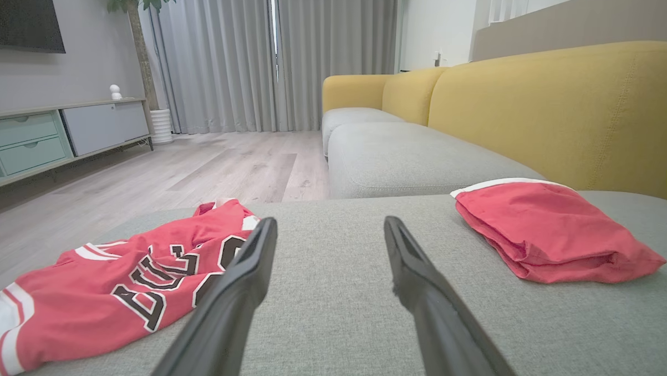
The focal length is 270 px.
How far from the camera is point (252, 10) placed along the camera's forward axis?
326.7cm

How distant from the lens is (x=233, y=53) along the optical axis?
3395 millimetres

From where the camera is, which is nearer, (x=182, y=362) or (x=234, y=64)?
(x=182, y=362)

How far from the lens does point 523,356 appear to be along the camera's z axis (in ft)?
0.63

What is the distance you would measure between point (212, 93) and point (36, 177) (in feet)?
6.98

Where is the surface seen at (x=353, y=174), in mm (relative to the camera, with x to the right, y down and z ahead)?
(56, -37, 762)

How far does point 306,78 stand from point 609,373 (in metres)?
3.73

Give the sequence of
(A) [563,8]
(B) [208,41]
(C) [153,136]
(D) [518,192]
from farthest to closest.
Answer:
(B) [208,41] > (C) [153,136] > (A) [563,8] > (D) [518,192]

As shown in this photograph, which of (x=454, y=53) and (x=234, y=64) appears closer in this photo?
(x=454, y=53)

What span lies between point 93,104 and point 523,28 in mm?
2740

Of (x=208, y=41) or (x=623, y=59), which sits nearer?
(x=623, y=59)

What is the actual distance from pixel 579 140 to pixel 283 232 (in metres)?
0.79

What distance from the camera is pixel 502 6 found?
64.46 inches

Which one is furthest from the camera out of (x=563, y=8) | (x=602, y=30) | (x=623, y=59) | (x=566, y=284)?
(x=563, y=8)

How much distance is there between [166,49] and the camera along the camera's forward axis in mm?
3325

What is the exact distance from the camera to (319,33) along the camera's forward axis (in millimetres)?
3387

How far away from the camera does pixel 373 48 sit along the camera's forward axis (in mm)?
3474

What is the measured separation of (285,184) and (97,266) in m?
1.47

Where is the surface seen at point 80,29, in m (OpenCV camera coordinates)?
(-2.146, -1.351, 2.216)

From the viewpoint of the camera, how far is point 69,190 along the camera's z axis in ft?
5.35

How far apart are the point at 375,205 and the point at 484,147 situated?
85.5 centimetres

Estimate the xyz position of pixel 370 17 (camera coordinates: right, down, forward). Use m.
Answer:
(0.443, -2.061, 3.366)

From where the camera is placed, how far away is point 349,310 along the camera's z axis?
23.7cm
